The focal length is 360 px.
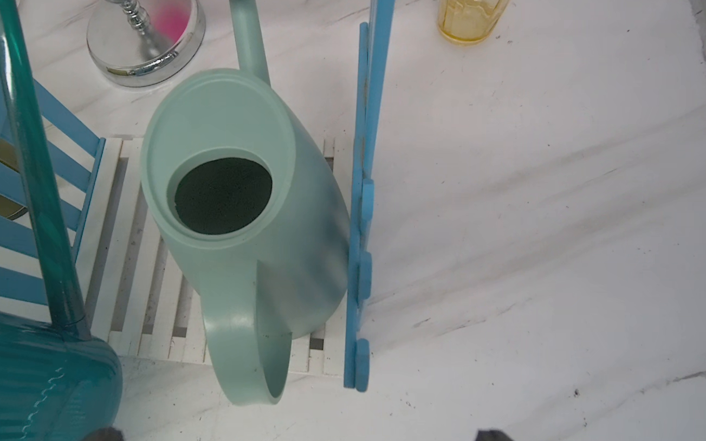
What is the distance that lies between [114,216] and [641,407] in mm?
498

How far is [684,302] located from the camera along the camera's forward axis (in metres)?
0.342

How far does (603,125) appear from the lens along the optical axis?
0.398 meters

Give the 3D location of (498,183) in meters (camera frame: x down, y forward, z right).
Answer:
(-0.031, 0.377, 0.136)

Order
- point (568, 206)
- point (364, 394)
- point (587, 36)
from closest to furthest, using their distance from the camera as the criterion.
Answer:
point (364, 394) < point (568, 206) < point (587, 36)

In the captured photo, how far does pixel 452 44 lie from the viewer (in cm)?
43.2

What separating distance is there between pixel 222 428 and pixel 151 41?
40.6 centimetres

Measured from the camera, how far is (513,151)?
1.273 feet

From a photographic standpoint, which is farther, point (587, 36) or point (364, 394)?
point (587, 36)

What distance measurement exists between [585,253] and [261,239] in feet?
1.017

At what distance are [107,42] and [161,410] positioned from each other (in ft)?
1.320

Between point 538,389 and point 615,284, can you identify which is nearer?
point 538,389

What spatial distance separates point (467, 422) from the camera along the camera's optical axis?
0.307 meters

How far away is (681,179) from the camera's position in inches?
14.93

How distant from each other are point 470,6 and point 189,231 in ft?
1.154

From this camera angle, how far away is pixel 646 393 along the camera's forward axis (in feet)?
1.042

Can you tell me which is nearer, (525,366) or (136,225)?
(525,366)

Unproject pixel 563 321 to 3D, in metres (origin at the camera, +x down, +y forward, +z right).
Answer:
(0.082, 0.335, 0.175)

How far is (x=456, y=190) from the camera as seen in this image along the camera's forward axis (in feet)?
1.228

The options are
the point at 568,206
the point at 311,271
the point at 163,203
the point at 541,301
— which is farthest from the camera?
the point at 568,206

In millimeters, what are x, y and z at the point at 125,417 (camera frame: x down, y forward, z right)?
(169, 298, -208)

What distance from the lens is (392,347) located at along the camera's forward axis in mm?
324

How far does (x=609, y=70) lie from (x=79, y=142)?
54.9cm
